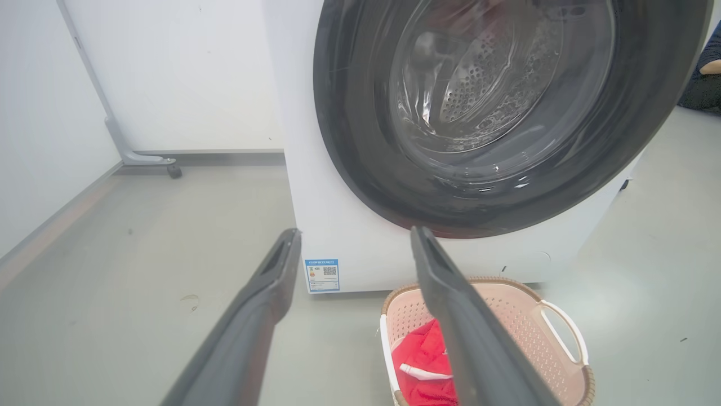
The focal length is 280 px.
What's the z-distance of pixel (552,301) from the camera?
640 mm
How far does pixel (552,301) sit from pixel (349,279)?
482 mm
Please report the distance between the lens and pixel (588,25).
320 mm
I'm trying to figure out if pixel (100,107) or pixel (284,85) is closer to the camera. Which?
pixel (284,85)
